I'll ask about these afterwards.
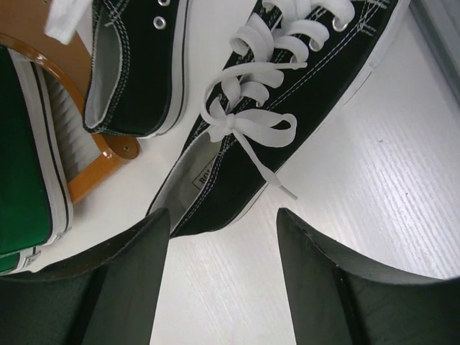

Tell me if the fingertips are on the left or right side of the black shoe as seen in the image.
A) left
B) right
B
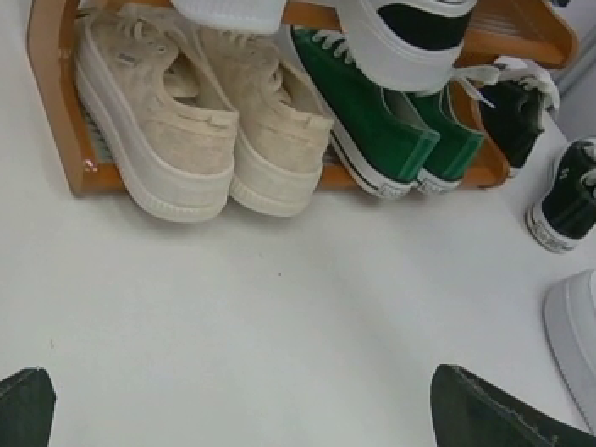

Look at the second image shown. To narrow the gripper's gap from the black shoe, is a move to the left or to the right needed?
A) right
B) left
A
